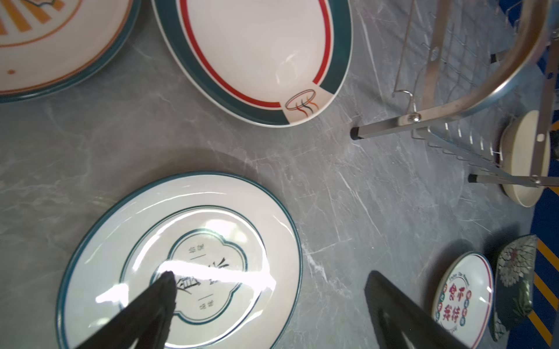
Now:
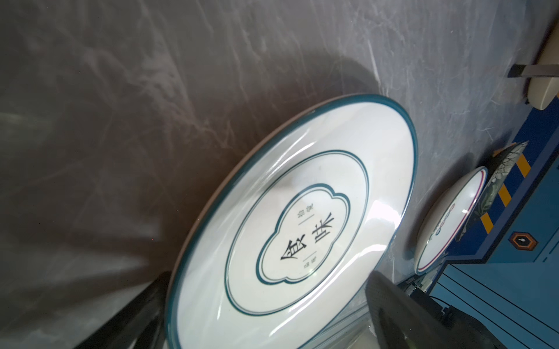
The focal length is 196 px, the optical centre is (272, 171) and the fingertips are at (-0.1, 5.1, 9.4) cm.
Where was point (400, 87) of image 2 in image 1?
[365, 190]
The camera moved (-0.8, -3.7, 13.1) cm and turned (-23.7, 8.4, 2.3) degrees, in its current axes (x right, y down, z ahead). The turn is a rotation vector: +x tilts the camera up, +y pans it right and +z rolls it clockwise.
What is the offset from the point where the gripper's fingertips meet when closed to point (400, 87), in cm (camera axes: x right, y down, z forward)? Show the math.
In image 1: (365, 190)
Lens distortion: small
With the camera's turn undone = (365, 190) rotated by (23.7, -8.4, -2.3) degrees = (334, 105)
Shift in x = 334 - 400 = -66 px
Pixels from centre = 334 - 272 = 62 px
Depth = (focal length · move right - pixels from centre · move ahead) / shift = (196 · (-0.8) - 62 · 13.1) / (-66) = (-156.8 - 812.2) / (-66) = -969 / (-66) = 14.7 cm
Right of the camera ≈ 9.6 cm
Down from the camera ≈ -5.9 cm
Offset = (right, down, depth) - fingertips = (9.6, -5.9, 14.7) - (-0.1, 5.1, 9.4) = (9.7, -11.0, 5.3) cm
Between the fingers? no
